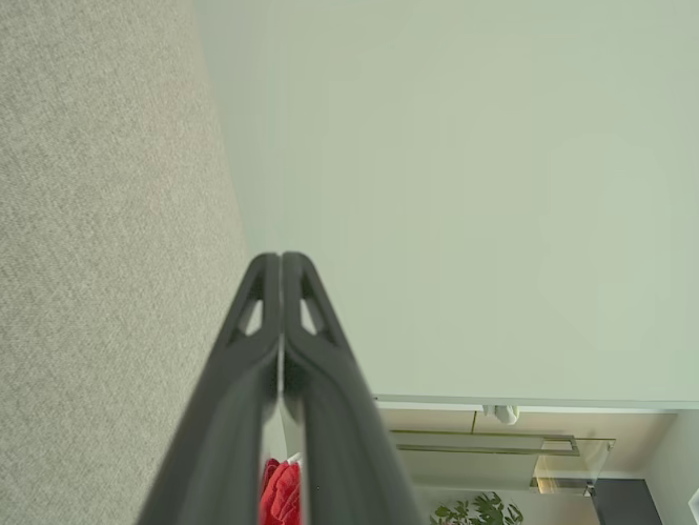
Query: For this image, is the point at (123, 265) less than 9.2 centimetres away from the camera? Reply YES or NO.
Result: NO
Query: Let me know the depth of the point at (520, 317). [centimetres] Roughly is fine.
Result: 99
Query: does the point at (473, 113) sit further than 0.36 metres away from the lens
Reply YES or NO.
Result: YES
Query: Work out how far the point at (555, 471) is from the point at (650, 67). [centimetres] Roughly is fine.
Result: 429
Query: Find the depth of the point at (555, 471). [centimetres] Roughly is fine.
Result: 437
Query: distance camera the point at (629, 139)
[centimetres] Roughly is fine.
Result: 78
